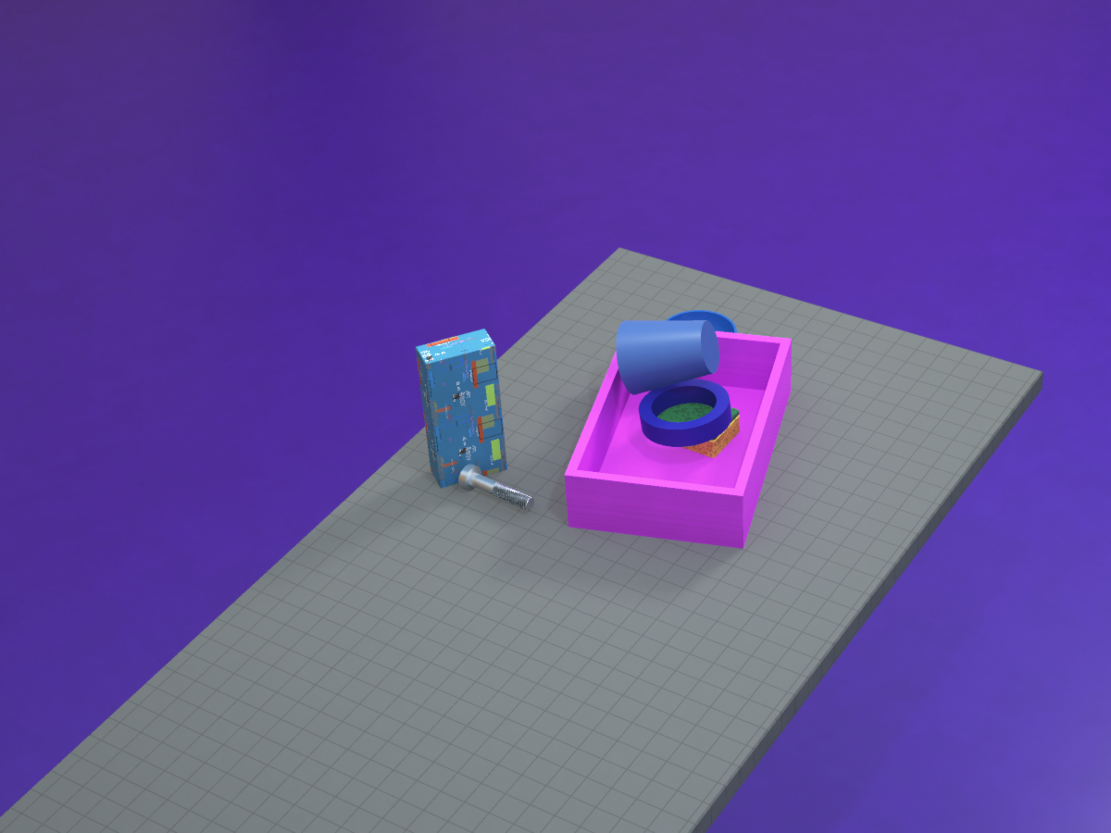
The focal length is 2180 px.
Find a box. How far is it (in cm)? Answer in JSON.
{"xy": [462, 405], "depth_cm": 246.4}
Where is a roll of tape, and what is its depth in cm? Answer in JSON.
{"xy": [688, 428], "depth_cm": 246.6}
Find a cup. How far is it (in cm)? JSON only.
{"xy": [665, 353], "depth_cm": 248.9}
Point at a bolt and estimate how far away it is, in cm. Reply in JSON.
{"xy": [492, 487], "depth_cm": 248.3}
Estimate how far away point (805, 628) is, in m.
2.293
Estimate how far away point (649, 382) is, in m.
2.511
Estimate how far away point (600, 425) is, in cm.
250.1
